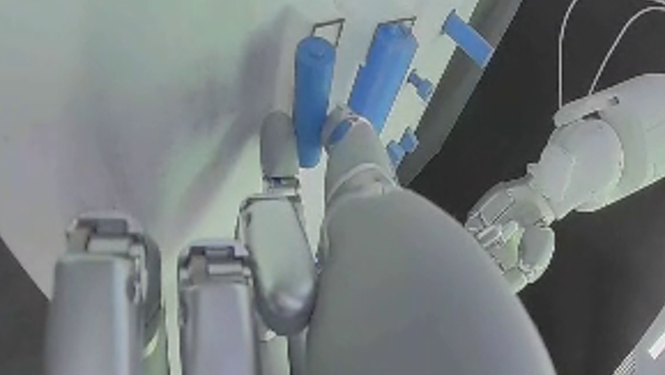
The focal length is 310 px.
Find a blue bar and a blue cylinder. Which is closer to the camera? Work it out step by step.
Blue bar: pixel (468, 40), depth ≈ 22.1 cm
Blue cylinder: pixel (380, 77), depth ≈ 14.4 cm
Comparison: 14.4 < 22.1
Closer to the camera: blue cylinder
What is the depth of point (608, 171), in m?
0.284
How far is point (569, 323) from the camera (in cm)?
89.4
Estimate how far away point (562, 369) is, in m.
0.941
